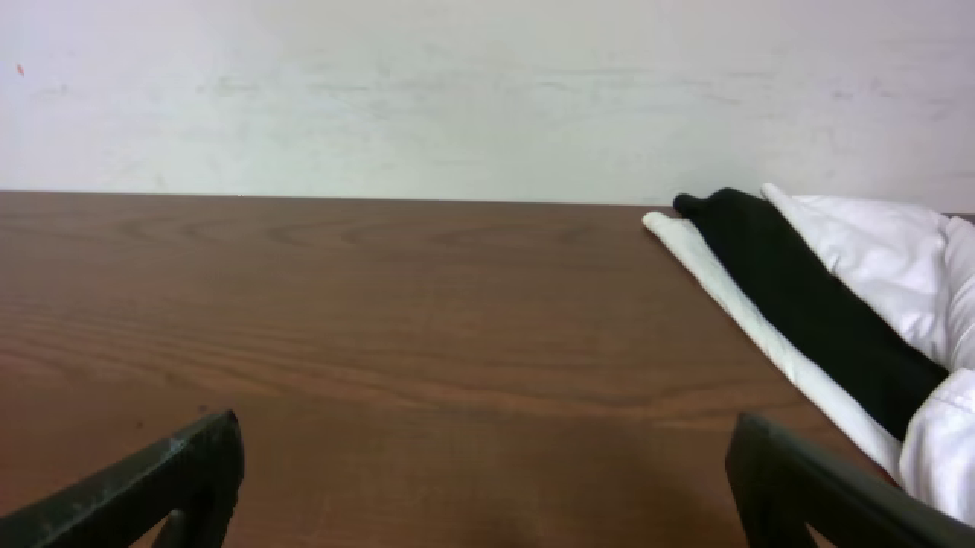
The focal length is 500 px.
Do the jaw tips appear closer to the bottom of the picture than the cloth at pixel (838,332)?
Yes.
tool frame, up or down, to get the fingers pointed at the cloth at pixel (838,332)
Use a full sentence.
For pointing at the cloth at pixel (838,332), the required vertical shift in gripper coordinates is down.
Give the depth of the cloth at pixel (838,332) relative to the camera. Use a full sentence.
The cloth at pixel (838,332) is at a depth of 14.0 inches.
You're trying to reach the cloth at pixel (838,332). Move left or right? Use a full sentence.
Relative to my fingers, the cloth at pixel (838,332) is on my right.
